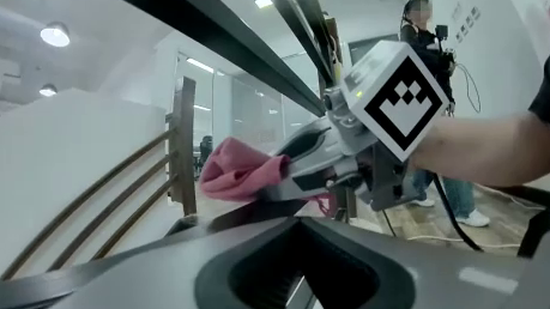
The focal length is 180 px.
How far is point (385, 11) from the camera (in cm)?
257.5
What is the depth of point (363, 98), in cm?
12.6
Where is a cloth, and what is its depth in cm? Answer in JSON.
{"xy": [236, 169], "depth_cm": 17.1}
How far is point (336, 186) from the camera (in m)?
0.171
